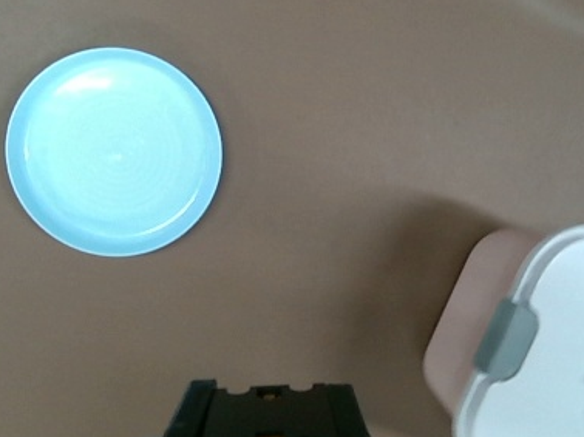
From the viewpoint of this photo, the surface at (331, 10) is 56.8 centimetres away.
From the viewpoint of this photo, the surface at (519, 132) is 62.5 centimetres away.
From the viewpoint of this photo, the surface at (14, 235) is 54.7 centimetres away.
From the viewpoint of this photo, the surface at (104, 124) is 54.2 centimetres away.
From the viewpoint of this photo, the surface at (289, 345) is 61.3 centimetres away.
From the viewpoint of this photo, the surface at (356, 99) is 58.7 centimetres away.
